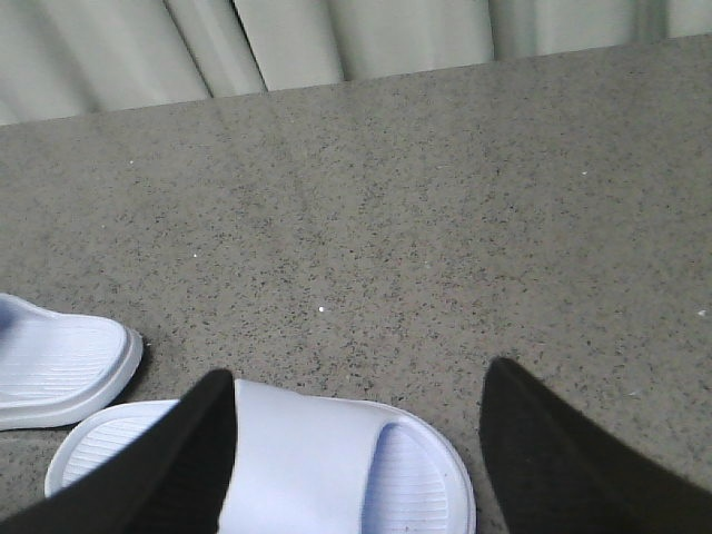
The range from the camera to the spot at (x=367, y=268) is 41.2 centimetres.
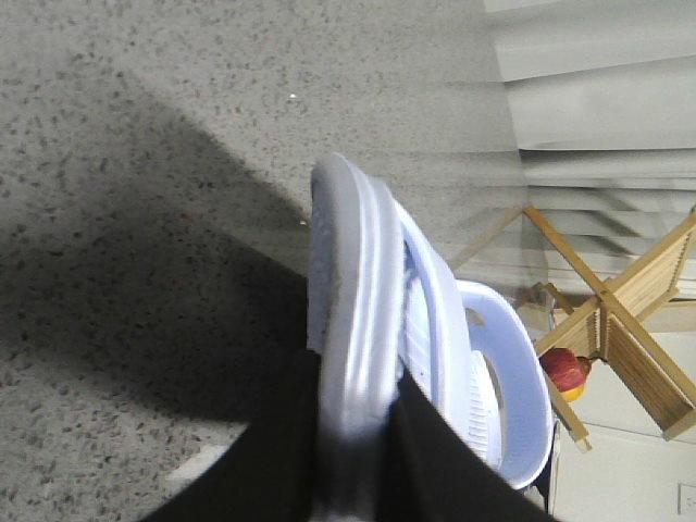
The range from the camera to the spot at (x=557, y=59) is 64.6 centimetres.
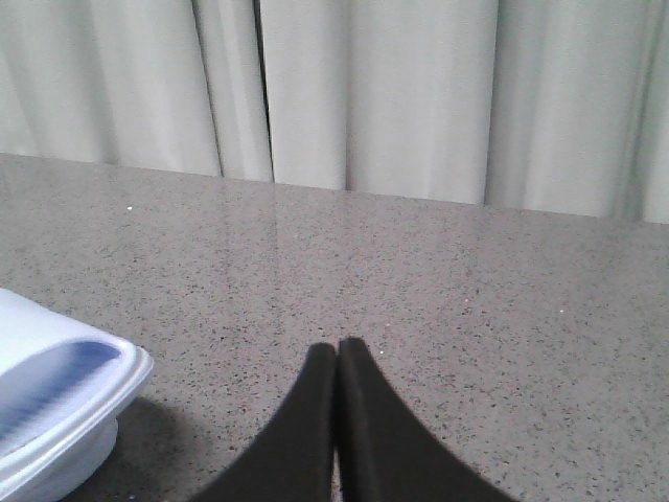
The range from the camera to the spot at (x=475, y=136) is 57.1 centimetres.
